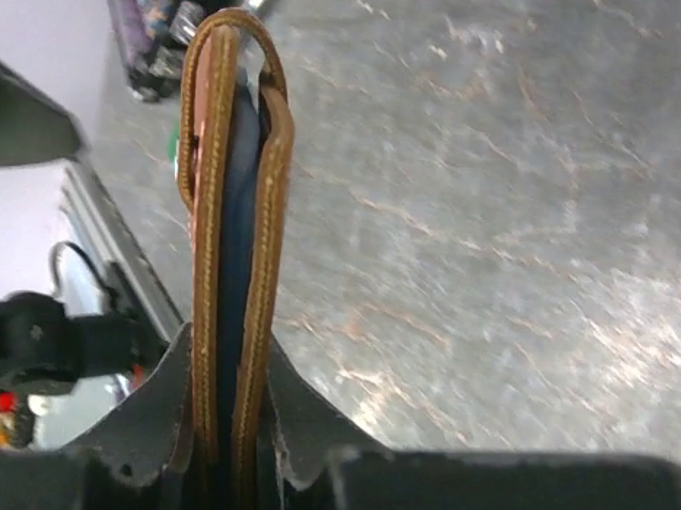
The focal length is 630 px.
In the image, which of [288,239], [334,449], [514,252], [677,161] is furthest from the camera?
[288,239]

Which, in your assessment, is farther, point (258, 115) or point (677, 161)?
point (677, 161)

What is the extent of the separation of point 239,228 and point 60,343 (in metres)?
0.514

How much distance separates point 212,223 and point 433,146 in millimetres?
247

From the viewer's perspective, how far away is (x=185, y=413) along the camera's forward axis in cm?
8.8

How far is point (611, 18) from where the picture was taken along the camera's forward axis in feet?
0.803

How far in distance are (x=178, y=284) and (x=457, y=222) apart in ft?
1.029

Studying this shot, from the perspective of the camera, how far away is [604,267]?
0.821 ft

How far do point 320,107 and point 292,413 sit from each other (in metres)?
0.306

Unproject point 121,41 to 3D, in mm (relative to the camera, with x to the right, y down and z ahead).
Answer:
(-182, -178, 503)

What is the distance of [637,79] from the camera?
0.783 ft

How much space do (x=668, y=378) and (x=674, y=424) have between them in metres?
0.016

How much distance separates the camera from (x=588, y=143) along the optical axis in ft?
0.831

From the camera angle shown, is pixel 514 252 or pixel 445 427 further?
pixel 445 427

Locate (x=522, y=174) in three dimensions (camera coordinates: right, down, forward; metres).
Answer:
(0.073, -0.033, 0.275)

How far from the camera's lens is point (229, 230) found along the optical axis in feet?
0.254

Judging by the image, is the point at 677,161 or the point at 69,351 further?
the point at 69,351

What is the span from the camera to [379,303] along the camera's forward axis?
344mm

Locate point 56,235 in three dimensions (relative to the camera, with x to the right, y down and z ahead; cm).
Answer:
(-40.4, -2.8, 84.3)

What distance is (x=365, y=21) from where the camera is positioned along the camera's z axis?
0.344 m

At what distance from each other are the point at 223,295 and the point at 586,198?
206 mm

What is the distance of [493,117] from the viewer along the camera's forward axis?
0.284 metres

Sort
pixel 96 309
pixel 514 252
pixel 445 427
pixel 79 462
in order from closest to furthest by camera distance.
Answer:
1. pixel 79 462
2. pixel 514 252
3. pixel 445 427
4. pixel 96 309
